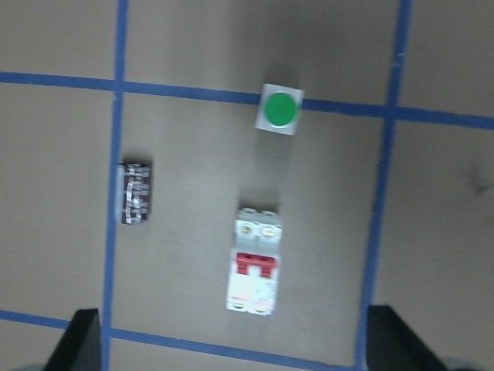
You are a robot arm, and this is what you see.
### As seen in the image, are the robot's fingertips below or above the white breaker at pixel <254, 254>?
Below

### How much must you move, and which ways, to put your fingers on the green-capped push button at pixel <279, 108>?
Right 5.5 cm; up 7.8 cm; forward 19.5 cm

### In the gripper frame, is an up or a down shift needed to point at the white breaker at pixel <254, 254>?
Down

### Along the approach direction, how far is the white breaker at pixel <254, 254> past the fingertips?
18.9 cm

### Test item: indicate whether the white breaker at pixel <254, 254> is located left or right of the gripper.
Right

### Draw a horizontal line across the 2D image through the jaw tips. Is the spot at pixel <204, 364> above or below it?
Below

